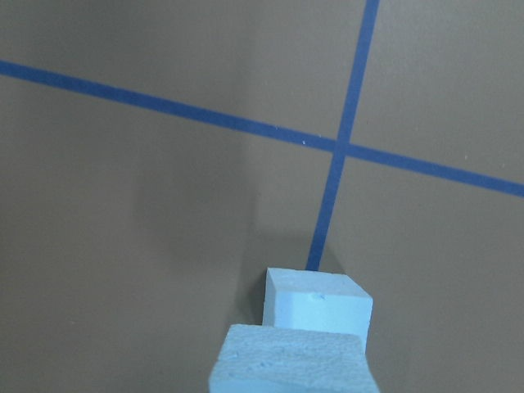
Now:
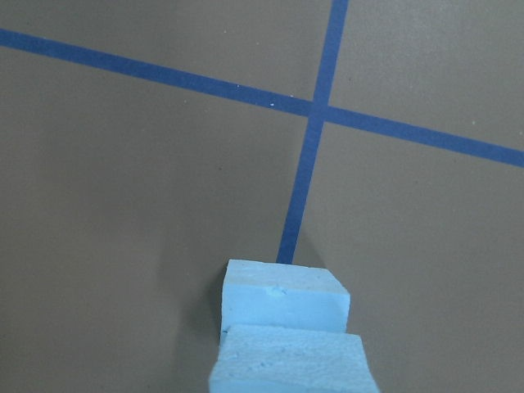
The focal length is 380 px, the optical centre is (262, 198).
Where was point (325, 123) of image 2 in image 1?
[347, 157]
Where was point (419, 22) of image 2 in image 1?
[424, 75]
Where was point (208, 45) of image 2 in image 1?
[252, 93]
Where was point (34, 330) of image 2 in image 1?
[108, 326]
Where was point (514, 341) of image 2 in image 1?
[494, 332]
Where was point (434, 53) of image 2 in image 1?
[435, 100]
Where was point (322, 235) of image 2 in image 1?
[343, 248]
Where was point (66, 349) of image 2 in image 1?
[134, 341]
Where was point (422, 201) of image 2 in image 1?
[423, 220]
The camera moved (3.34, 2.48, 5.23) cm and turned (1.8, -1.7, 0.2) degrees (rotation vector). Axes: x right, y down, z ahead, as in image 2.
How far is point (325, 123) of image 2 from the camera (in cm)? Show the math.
Match in image 1: (347, 157)
Lens distortion: small
Without the rotation = (347, 157) rotated by (-1.8, 1.7, -0.2) degrees = (359, 168)
Parallax in y = 168 - 123 = 45 px
Pixels from centre = 168 - 198 = -30 px
Depth = (focal length * move down - pixels from centre * move ahead) / parallax = (380 * 2.48 - (-30) * 5.23) / 45 = (942.4 - (-156.9)) / 45 = 1099.3 / 45 = 24.4 cm
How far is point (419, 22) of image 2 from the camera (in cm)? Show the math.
Match in image 1: (424, 75)
Lens distortion: small
Without the rotation = (424, 75) rotated by (-1.8, 1.7, -0.2) degrees = (435, 86)
Parallax in y = 86 - 22 = 64 px
Pixels from centre = 86 - 198 = -112 px
Depth = (focal length * move down - pixels from centre * move ahead) / parallax = (380 * 2.48 - (-112) * 5.23) / 64 = (942.4 - (-585.76)) / 64 = 1528.16 / 64 = 23.9 cm
